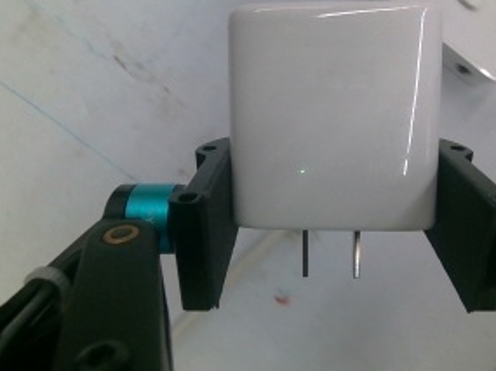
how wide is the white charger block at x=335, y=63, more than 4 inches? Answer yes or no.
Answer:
no
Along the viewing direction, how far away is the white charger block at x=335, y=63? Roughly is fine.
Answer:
9 centimetres
